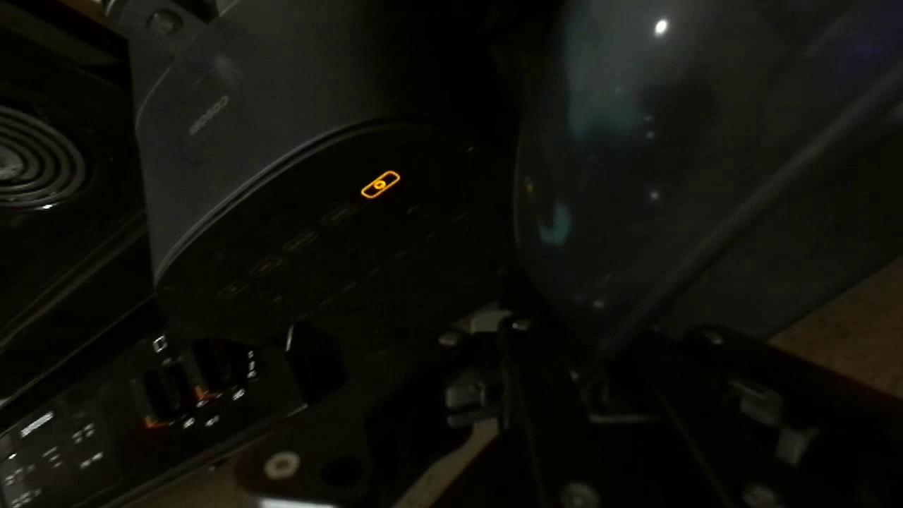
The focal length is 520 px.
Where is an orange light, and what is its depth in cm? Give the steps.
Pixel: (379, 185)
Edges: (364, 197), (397, 173)
Apparent size = sqrt((397 - 364)**2 + (197 - 173)**2) = 41 px
Real size ~ 2.4 cm
Distance = focal length * real size / apparent size = 520 * 2.4 / 41 = 30.4 cm
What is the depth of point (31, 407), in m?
0.62
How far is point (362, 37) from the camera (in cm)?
28.2
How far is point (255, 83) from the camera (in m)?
0.29
